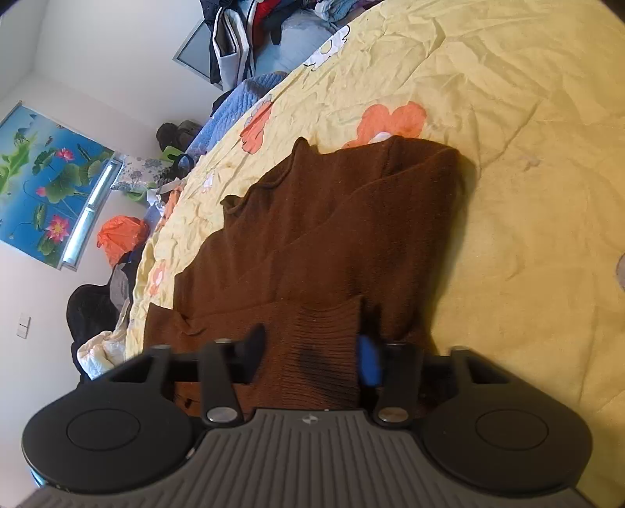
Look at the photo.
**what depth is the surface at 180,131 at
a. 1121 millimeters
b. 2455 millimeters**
b.

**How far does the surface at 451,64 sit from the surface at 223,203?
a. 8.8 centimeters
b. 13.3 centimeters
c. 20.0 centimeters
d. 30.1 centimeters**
d.

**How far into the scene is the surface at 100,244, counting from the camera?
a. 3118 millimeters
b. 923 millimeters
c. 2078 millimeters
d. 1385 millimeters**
d.

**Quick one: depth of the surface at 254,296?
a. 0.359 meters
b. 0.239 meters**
b.

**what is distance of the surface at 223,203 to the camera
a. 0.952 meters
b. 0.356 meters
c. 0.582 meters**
b.

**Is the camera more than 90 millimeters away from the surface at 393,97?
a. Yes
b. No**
a.

